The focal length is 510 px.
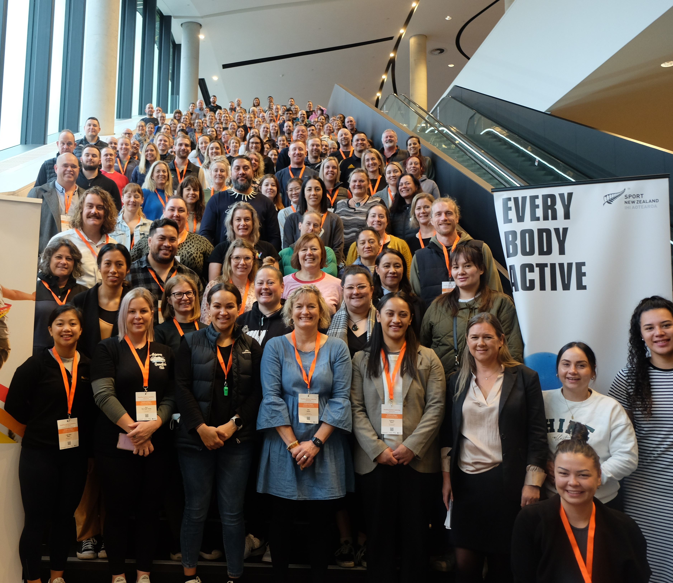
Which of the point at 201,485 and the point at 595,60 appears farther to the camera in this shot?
the point at 595,60

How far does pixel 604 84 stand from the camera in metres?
7.70

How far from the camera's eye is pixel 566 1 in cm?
791

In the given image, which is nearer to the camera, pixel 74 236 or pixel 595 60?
pixel 74 236

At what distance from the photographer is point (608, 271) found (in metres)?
2.79

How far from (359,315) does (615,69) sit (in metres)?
6.55

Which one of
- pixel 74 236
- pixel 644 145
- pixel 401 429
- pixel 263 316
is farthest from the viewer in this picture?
pixel 644 145

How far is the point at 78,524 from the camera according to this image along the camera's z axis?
280 cm

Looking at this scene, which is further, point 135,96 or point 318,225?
point 135,96

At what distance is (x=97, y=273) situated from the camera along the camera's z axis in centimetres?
361

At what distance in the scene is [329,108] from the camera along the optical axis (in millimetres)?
13977

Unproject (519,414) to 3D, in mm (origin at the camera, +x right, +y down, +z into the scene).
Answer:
(838, 563, 2350)

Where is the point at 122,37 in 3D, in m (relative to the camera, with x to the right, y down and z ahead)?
(-6.45, -7.67, 15.50)

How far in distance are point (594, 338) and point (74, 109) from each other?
13.0 m

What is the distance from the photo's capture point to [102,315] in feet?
9.94

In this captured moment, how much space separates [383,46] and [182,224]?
61.9ft

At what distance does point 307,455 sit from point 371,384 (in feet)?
1.55

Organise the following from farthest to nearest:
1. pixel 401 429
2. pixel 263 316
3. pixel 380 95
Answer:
pixel 380 95 → pixel 263 316 → pixel 401 429

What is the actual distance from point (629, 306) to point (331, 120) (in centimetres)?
880

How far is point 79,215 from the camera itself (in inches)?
147

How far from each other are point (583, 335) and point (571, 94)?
6614 mm

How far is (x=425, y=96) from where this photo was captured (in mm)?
18656

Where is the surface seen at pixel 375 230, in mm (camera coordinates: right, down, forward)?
(306, -478, 4008)
